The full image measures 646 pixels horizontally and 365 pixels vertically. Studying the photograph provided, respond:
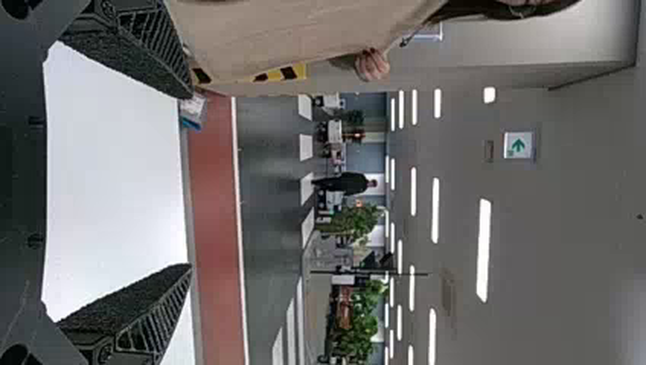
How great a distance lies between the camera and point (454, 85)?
2541 millimetres

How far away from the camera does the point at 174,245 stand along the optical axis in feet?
1.80

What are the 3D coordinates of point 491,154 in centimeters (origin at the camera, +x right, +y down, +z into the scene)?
(196.9, -31.4, 384.5)

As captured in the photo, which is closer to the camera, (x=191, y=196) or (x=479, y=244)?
(x=191, y=196)

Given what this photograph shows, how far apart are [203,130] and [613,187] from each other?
9.089 feet

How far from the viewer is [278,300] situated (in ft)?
15.74

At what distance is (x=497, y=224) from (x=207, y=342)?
3.19m

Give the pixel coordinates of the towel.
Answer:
(288,37)

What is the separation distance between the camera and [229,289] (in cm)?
301.0

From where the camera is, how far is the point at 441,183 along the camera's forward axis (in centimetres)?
614.4

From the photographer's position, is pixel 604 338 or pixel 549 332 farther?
pixel 549 332

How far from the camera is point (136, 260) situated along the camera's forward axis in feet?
1.47

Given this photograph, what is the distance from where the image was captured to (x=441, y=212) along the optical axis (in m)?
6.15

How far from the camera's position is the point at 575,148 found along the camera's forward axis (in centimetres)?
236.8

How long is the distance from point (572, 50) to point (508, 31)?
378mm

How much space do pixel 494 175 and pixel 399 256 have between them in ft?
17.37

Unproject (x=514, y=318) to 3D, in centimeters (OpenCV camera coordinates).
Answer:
(192.5, 138.9, 329.4)
